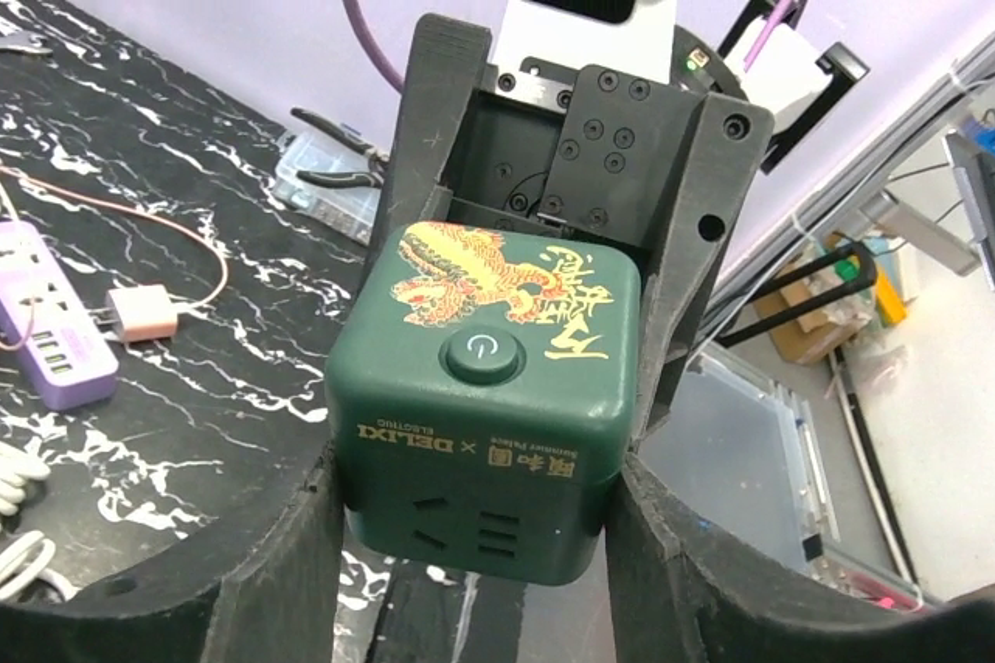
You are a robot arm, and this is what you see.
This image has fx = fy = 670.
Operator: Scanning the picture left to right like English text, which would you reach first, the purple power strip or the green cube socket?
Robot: the purple power strip
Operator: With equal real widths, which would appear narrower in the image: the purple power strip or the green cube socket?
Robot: the purple power strip
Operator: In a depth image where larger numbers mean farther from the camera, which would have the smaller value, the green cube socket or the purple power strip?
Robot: the green cube socket
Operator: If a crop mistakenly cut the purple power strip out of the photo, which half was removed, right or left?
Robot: left
